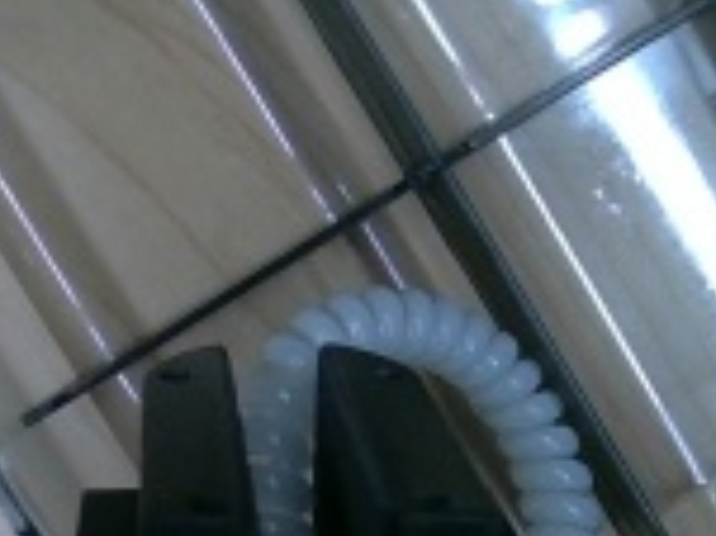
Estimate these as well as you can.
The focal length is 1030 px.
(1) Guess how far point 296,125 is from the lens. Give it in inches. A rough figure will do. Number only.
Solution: 6
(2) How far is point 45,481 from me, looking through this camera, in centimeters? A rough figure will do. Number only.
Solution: 15
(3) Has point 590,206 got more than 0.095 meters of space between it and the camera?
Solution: yes
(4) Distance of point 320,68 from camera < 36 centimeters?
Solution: yes
